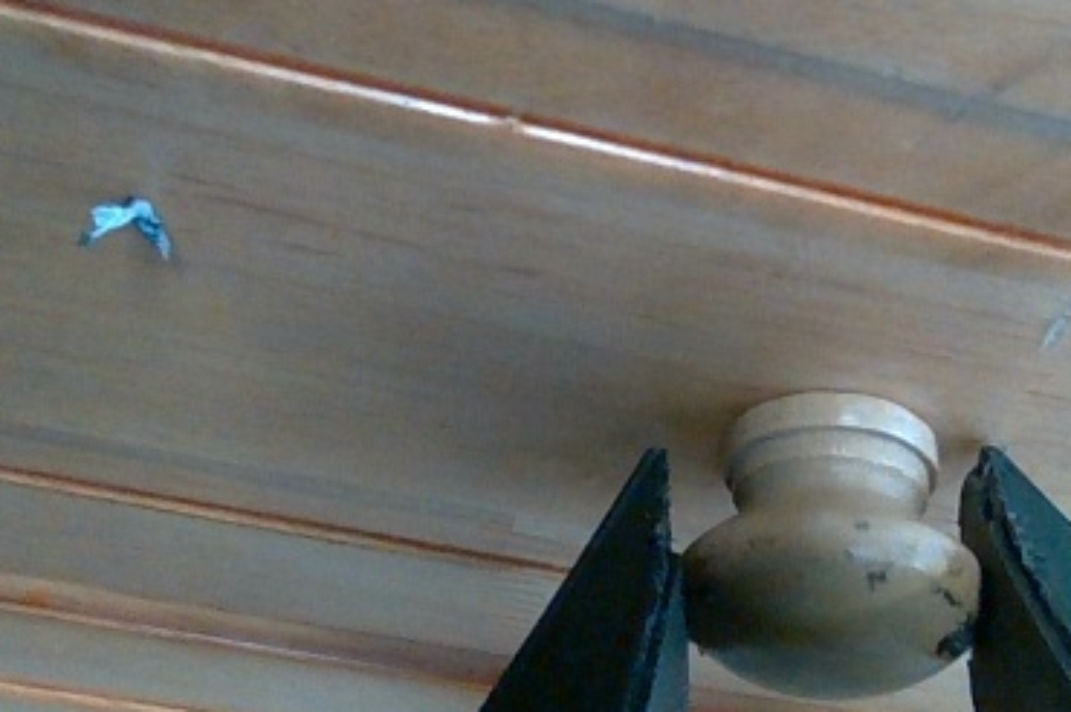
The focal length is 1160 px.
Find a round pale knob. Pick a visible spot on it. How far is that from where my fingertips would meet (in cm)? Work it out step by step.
Where the fingertips would meet: pixel (790, 481), depth ≈ 10.0 cm
Round pale knob: pixel (835, 565), depth ≈ 8.2 cm
Forward = object depth − fingertip depth = 8.2 − 10.0 = -1.8 cm
Right of the fingertips ≈ 0.2 cm
Down from the fingertips ≈ 0.2 cm
Total distance = √(forward² + right² + down²) = √((-1.8)² + 0.2² + 0.2²) = 1.8 cm
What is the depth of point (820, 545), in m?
0.082
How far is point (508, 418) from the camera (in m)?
0.099
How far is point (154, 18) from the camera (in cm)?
6.7
